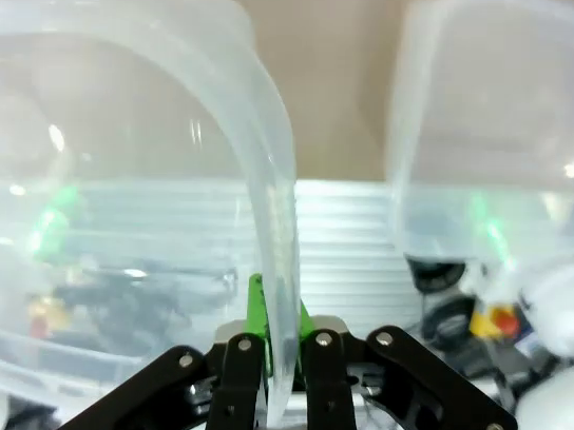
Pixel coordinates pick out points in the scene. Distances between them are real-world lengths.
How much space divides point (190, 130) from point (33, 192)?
0.586 feet

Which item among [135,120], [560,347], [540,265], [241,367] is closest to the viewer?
[241,367]

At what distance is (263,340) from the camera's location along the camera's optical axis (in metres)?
0.109

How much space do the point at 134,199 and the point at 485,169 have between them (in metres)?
0.338

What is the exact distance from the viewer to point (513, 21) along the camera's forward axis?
25.8cm

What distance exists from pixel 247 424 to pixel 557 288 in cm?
48.7

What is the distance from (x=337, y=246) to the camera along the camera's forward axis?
59.3 cm

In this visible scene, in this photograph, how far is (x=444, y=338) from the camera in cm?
72.0

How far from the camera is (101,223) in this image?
33.6 centimetres

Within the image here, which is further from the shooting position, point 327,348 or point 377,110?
point 377,110

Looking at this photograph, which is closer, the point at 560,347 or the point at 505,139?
the point at 505,139

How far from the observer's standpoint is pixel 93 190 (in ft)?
1.051

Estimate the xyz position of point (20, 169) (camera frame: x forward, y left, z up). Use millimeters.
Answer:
(310, 260, 45)

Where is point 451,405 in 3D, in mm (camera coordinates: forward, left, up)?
(80, -41, -46)

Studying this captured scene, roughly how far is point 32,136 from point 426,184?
0.381m

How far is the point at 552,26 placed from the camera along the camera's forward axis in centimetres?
25.7

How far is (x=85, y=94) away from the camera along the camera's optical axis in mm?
280

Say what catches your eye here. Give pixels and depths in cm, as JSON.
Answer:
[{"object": "smaller basket", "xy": [500, 108], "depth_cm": 30.7}]
